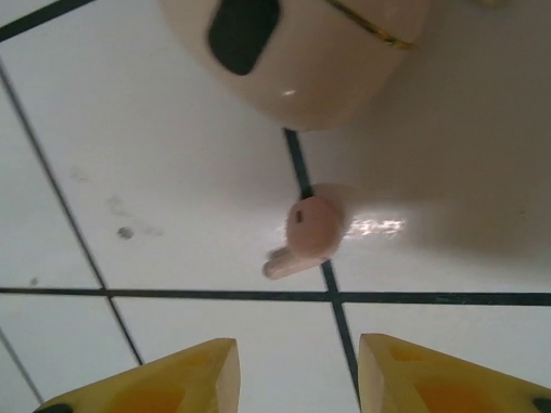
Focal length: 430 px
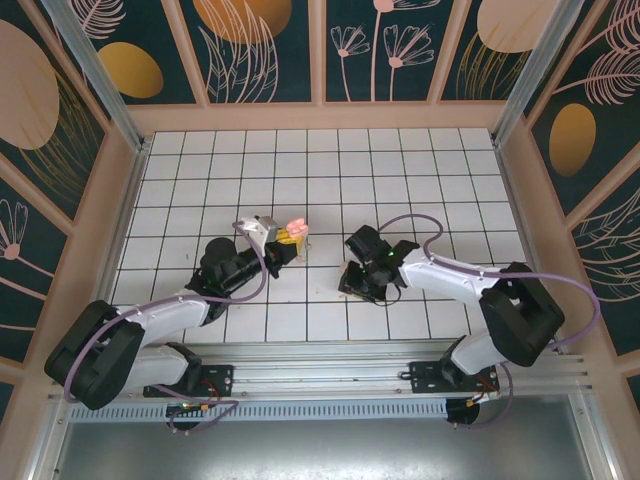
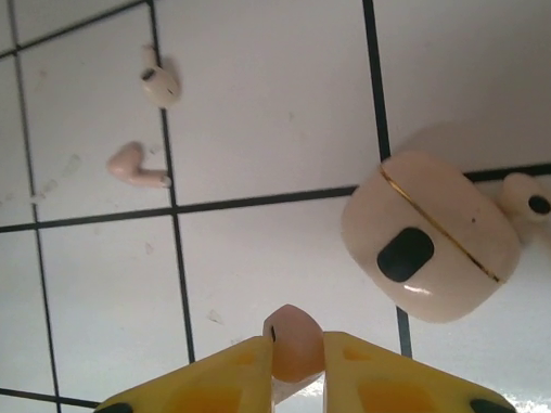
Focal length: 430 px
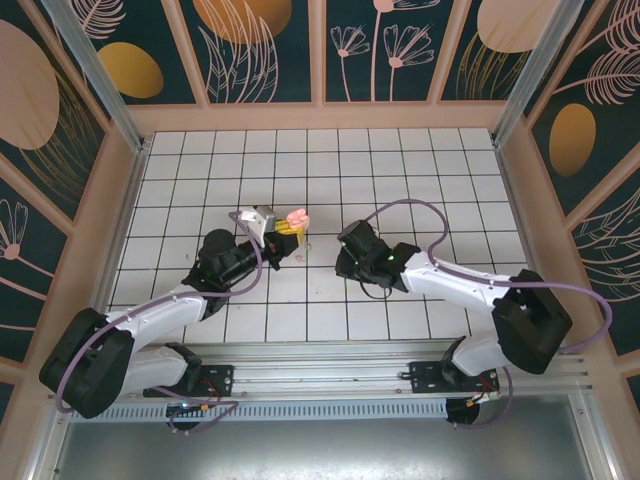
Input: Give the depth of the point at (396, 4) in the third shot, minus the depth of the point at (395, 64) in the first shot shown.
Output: 7.1 centimeters
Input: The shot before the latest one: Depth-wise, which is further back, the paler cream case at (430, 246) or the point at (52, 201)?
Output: the point at (52, 201)
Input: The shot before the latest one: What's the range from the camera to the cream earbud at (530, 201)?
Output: 12.2 centimeters
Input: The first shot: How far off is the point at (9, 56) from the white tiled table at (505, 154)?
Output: 15.2 centimeters
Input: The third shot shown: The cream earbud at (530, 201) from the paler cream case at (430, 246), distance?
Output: 3.2 centimeters
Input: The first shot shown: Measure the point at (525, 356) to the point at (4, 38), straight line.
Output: 18.3 centimeters
